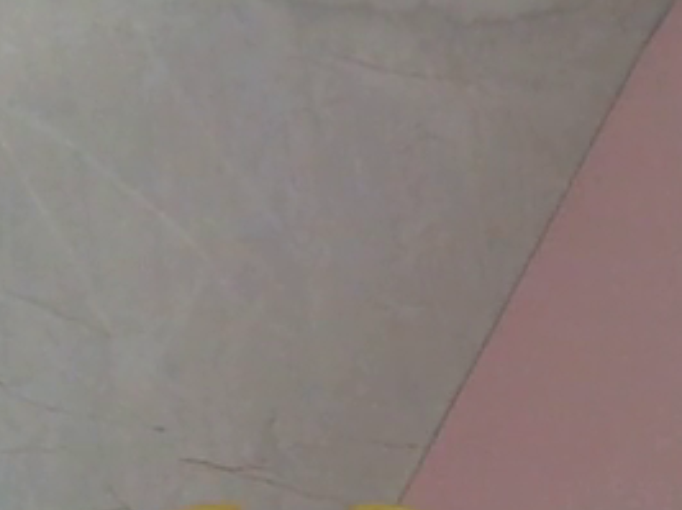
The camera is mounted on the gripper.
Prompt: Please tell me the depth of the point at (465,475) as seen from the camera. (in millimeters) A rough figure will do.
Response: 236 mm

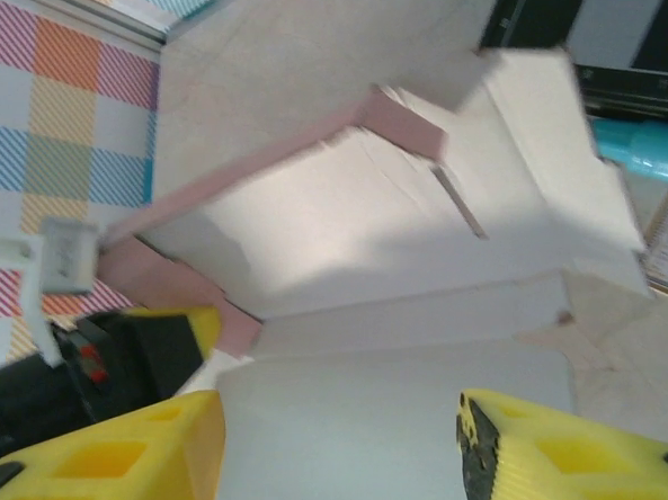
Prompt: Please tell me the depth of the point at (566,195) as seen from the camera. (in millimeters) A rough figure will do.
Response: 167 mm

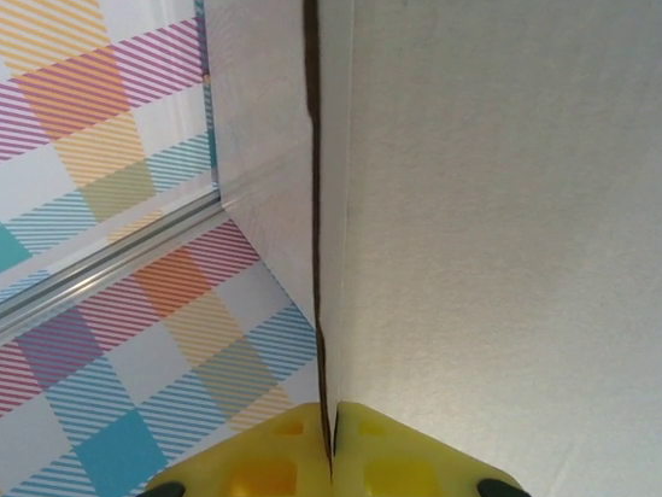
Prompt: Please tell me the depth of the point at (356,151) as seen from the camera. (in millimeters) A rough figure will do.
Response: 75 mm

